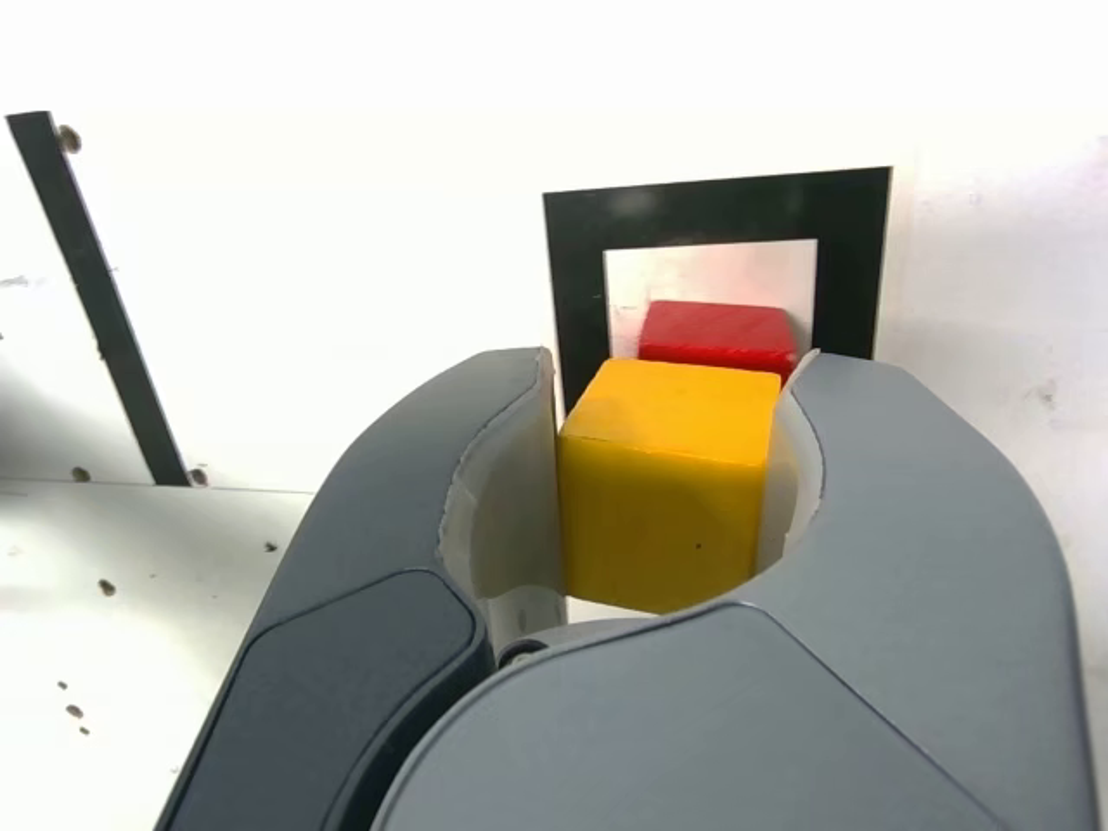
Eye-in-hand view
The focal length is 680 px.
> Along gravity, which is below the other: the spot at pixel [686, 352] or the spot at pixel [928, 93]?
the spot at pixel [928, 93]
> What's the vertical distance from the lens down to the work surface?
around 20.8 cm
